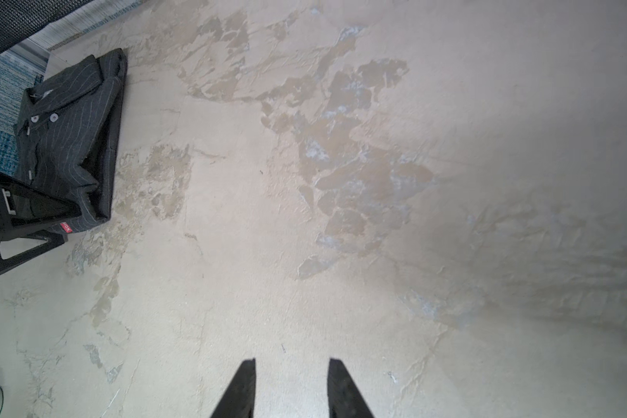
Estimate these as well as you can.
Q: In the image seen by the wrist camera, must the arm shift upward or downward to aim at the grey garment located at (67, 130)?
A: up
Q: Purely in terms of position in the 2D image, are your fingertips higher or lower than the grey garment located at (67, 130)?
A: lower
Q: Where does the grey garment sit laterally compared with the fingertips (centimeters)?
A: left: 28.4 cm
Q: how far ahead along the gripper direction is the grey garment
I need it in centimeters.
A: 29.5 cm
